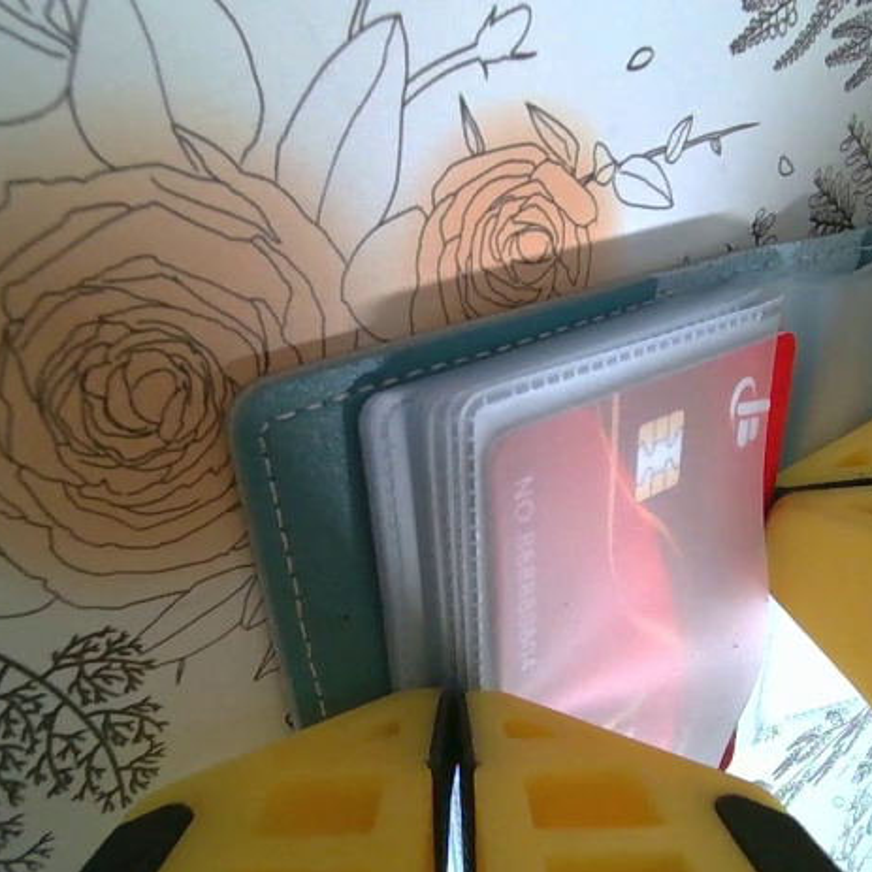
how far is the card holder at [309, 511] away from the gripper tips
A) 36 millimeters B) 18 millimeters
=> A
